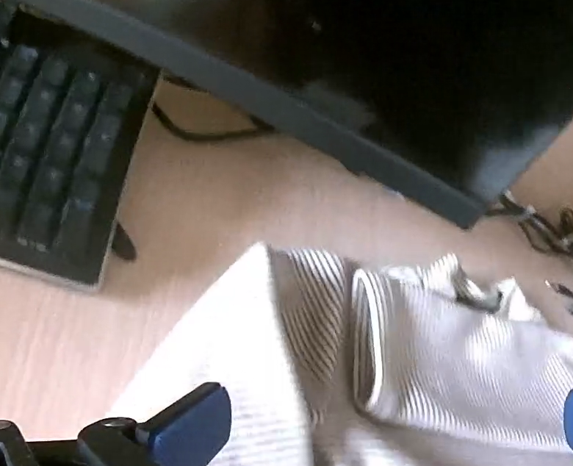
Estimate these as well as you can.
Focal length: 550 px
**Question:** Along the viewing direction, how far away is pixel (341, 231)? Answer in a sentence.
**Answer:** The distance from the camera to pixel (341, 231) is 15.9 in.

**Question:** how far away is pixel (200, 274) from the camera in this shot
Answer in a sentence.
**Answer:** From the viewpoint of this photo, pixel (200, 274) is 12.7 in away.

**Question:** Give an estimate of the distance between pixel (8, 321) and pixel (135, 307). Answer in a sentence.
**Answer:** Measured in 3D, the distance from pixel (8, 321) to pixel (135, 307) is 2.9 in.

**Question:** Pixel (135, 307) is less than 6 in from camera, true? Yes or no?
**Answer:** No

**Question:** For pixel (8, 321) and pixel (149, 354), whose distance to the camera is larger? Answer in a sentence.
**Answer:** When pixel (8, 321) and pixel (149, 354) are compared by camera distance, the farther is pixel (149, 354).

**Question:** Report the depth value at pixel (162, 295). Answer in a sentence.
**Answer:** The camera is separated from pixel (162, 295) by 11.8 in.

